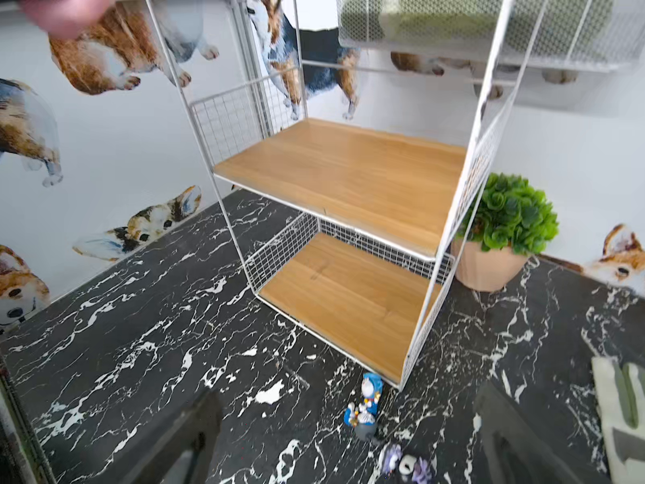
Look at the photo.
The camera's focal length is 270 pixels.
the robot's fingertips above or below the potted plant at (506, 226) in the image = below
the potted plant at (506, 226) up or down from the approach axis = down
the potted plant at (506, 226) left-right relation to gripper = right
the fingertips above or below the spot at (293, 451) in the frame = above
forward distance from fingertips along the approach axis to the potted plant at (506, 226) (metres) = 0.289
